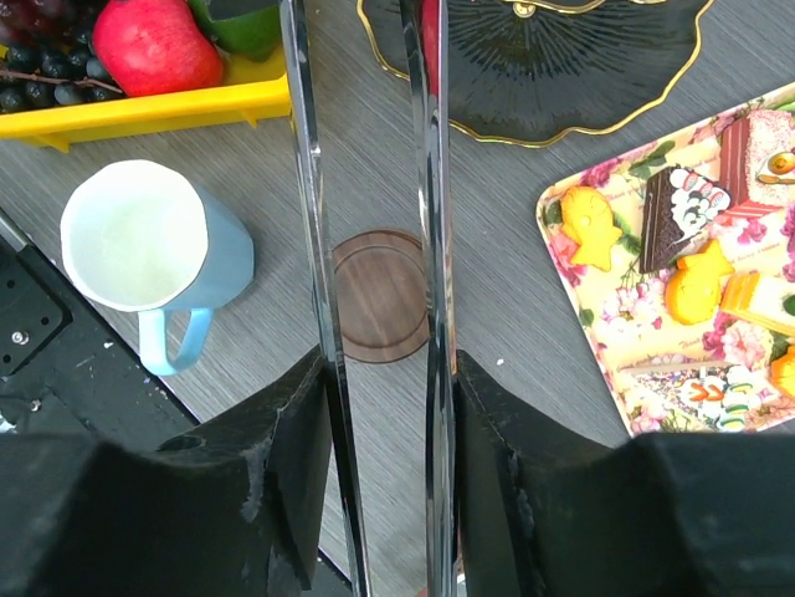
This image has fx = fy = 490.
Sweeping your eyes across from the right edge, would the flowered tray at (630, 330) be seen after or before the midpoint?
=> before
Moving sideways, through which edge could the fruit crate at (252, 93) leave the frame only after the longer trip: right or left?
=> right
